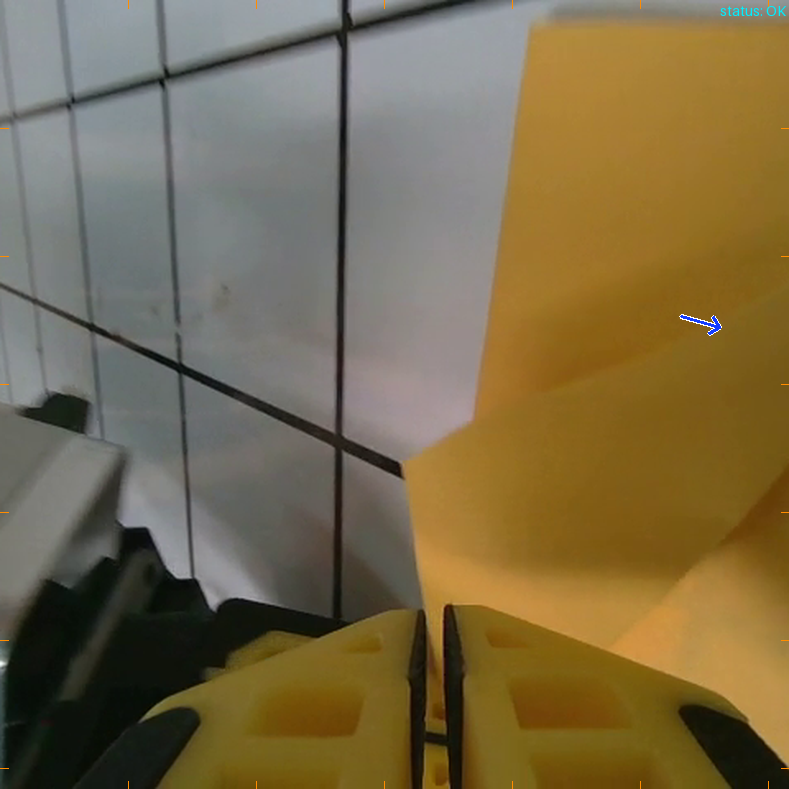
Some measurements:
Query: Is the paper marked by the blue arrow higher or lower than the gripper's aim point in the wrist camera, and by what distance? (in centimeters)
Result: up 4.0 cm
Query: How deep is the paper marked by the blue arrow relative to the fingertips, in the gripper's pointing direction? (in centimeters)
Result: 2.0 cm
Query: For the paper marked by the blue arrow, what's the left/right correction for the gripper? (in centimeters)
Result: right 4.0 cm
